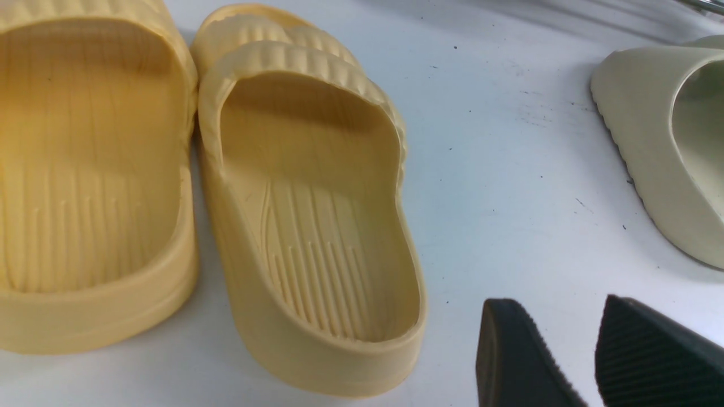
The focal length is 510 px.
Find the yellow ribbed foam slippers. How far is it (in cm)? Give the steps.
Pixel: (306, 215)
Edges: (209, 212), (401, 188)
Apparent size = √((401 - 209)² + (212 - 188)²) = 193 px
Real size ≈ 9.4 cm
Depth = focal length · real size / apparent size = 510 · 9.4 / 193 = 24.8 cm
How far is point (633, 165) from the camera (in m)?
0.369
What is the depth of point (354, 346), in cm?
18.6
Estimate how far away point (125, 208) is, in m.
0.223
